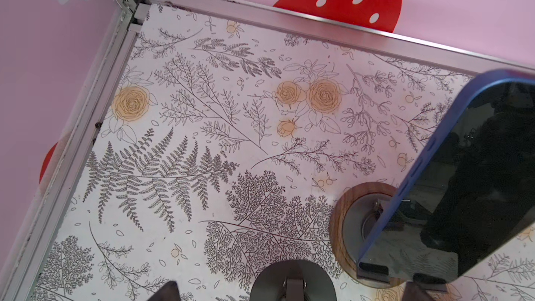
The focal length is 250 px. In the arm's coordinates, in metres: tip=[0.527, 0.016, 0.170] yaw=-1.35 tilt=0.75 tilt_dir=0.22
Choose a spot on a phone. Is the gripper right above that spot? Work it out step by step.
Phone: at (530, 133)
Spot straight below the gripper: (289, 254)
Error right in the image ≈ 0.093 m
Error up in the image ≈ 0.055 m
Image right, in the arm's axes = (cos(yaw), sin(yaw)) = (cos(-1.35), sin(-1.35)) = (0.219, -0.976)
Image up, in the arm's axes = (-sin(yaw), cos(yaw)) = (0.976, 0.219)
Move = error right × image right + error up × image up = 0.093 × (0.219, -0.976) + 0.055 × (0.976, 0.219) = (0.074, -0.079) m
Target = tip + move = (0.527, 0.016) + (0.074, -0.079) = (0.601, -0.063) m
Distance to move = √(0.074² + (-0.079)²) = 0.108 m
Lined up (within 0.02 m)? 0.108 ≥ 0.02, so no
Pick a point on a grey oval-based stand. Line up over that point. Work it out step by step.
Grey oval-based stand: at (269, 291)
Spot straight below the gripper: (289, 254)
Error right in the image ≈ -0.020 m
Error up in the image ≈ -0.029 m
Image right, in the arm's axes = (cos(yaw), sin(yaw)) = (cos(-1.35), sin(-1.35)) = (0.219, -0.976)
Image up, in the arm's axes = (-sin(yaw), cos(yaw)) = (0.976, 0.219)
Move = error right × image right + error up × image up = -0.020 × (0.219, -0.976) + (-0.029) × (0.976, 0.219) = (-0.033, 0.013) m
Target = tip + move = (0.527, 0.016) + (-0.033, 0.013) = (0.494, 0.029) m
Distance to move = √((-0.033)² + 0.013²) = 0.035 m
Lined up before the move (within 0.02 m)? 0.035 ≥ 0.02, so no
